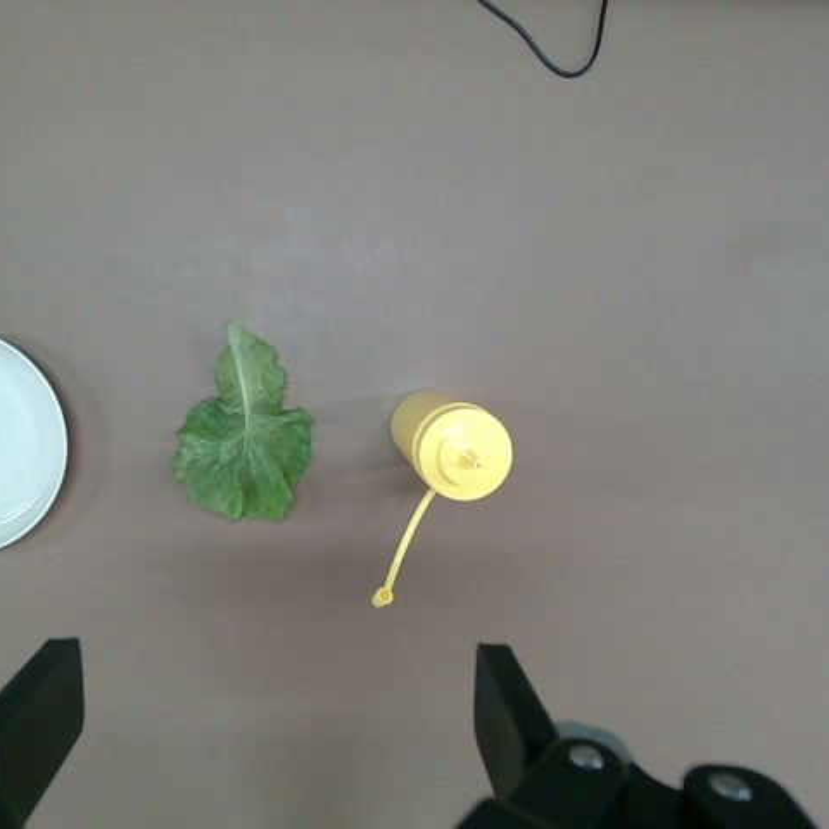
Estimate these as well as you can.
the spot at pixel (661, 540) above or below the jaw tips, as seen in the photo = above
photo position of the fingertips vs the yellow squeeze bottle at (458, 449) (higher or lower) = lower
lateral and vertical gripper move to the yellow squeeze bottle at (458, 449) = 3.7 inches right, 0.4 inches up
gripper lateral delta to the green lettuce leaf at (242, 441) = 2.4 inches left
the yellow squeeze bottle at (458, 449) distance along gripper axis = 10.2 inches
